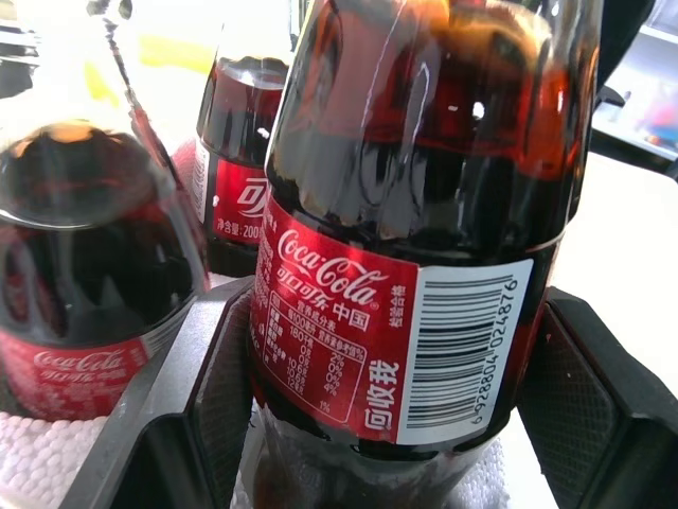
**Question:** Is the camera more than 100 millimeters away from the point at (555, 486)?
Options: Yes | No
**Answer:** No

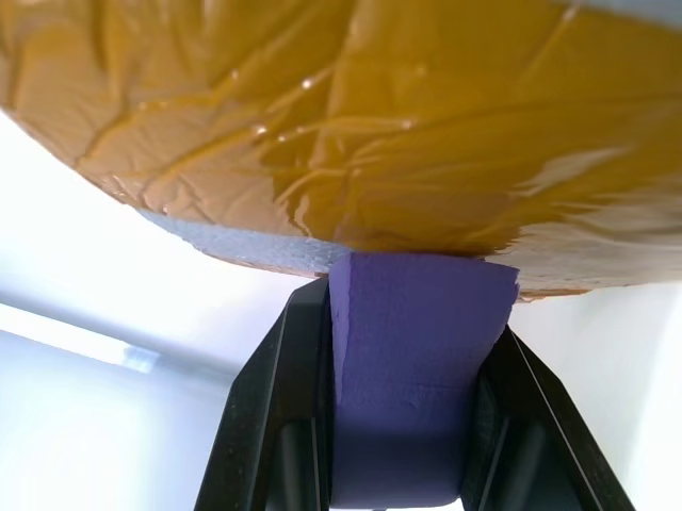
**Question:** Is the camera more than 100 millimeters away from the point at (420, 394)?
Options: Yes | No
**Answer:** No

